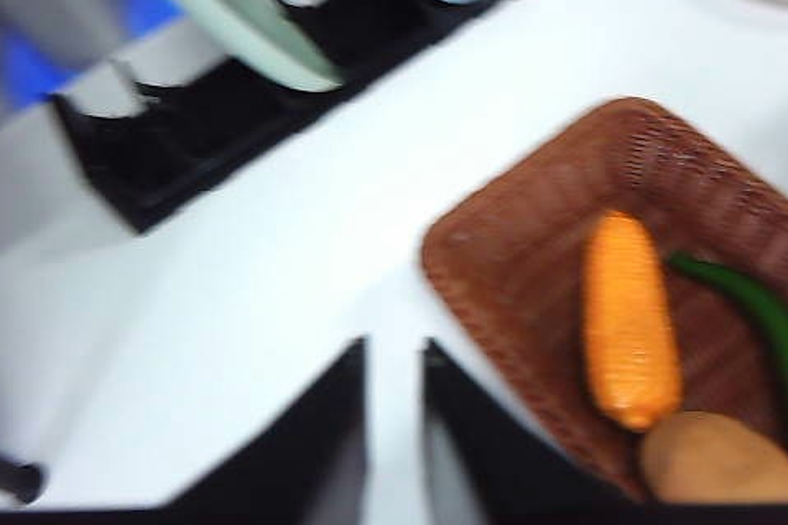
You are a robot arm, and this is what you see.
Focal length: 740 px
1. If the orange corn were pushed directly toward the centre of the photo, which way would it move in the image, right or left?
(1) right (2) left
2
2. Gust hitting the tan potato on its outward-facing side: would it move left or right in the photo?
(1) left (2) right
1
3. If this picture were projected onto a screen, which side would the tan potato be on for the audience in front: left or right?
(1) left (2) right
2
